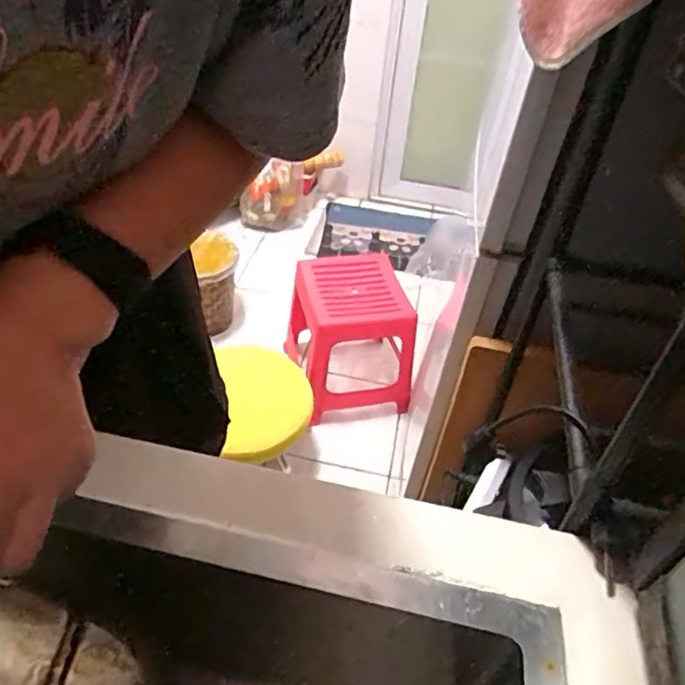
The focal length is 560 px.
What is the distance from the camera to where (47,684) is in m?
0.26

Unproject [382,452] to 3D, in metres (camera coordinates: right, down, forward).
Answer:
(0.103, 0.284, 1.458)

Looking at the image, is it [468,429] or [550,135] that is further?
[468,429]

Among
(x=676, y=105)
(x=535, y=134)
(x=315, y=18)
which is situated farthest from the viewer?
(x=535, y=134)

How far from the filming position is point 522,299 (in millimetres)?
704

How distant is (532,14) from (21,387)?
1.524 feet

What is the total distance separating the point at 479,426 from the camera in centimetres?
79.9

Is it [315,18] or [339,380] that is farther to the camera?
[339,380]

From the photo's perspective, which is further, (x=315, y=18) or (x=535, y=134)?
(x=535, y=134)

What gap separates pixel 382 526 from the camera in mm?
402

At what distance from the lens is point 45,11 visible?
0.601 ft

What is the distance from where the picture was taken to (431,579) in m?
0.38

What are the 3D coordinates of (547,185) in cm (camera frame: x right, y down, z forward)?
(23.8, -18.2, 65.4)

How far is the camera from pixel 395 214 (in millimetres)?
2330

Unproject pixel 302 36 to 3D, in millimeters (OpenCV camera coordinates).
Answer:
(-19, -145, 267)

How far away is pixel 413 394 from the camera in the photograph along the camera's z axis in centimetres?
143.0

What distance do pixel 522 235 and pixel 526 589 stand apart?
43.9 centimetres

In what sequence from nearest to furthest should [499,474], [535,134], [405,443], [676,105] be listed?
[676,105]
[535,134]
[499,474]
[405,443]

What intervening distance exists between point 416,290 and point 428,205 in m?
0.53

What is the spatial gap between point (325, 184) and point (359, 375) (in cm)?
109.5

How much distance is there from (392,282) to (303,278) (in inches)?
8.89

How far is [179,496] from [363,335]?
0.95m

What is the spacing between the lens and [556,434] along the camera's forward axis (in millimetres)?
681
